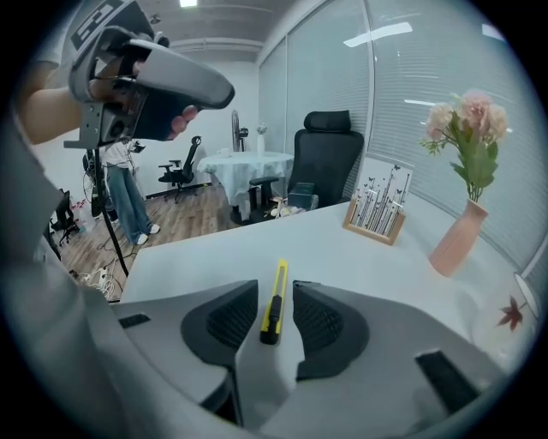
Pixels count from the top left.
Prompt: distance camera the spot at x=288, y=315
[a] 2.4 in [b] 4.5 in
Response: [b]

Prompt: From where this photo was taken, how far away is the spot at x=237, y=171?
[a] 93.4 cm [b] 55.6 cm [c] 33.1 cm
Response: [a]

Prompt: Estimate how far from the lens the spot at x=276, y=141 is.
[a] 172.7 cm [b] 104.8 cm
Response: [a]

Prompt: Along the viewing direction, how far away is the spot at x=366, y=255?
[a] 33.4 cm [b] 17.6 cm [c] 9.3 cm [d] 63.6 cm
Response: [b]

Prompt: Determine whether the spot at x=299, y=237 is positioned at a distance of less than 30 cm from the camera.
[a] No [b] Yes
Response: [b]

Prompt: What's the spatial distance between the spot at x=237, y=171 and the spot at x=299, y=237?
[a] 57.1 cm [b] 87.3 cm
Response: [b]

